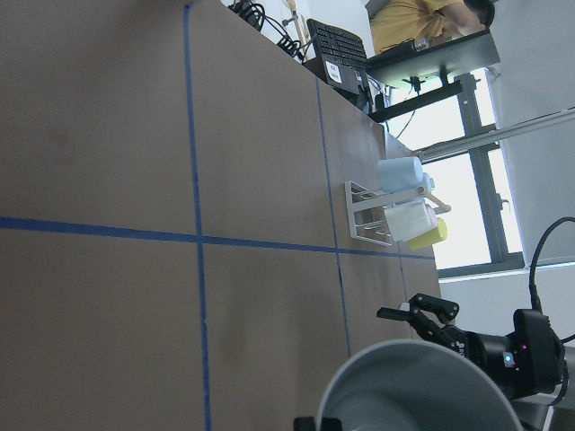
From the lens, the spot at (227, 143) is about 62.4cm away.
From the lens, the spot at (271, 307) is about 63.8cm away.
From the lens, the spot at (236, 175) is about 62.8cm away.
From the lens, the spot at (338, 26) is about 144.0cm away.
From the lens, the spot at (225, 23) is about 67.8cm away.
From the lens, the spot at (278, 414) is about 60.1cm away.
